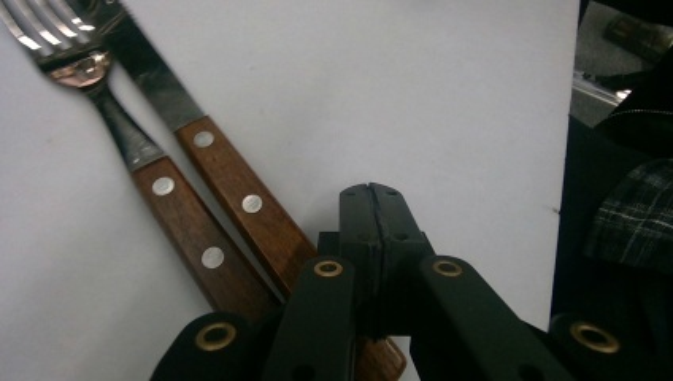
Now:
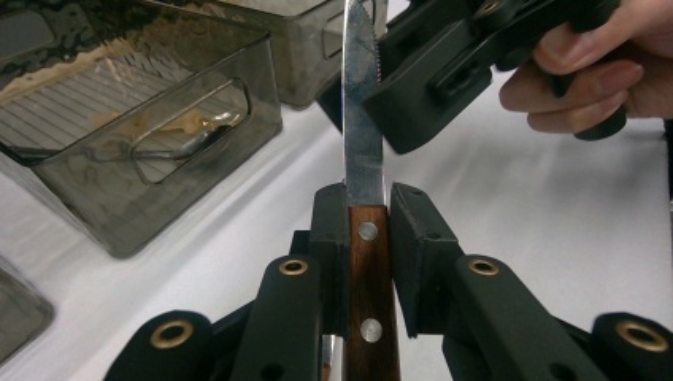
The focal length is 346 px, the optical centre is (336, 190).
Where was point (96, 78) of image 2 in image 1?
out of view
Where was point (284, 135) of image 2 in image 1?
out of view
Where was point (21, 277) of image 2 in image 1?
out of view
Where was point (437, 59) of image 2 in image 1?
moved
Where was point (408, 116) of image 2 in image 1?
moved
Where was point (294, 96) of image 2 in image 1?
out of view
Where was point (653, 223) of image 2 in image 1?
[563, 13]
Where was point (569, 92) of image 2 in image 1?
out of view
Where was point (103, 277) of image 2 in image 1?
out of view
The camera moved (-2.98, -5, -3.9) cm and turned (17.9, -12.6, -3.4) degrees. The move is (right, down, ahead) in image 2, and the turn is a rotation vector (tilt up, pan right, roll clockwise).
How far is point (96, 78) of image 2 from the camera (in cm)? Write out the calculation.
In image 1: out of view, so can't triangulate
Estimated depth ≈ 34.3 cm
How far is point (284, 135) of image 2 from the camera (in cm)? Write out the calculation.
In image 1: out of view, so can't triangulate
Estimated depth ≈ 27.5 cm
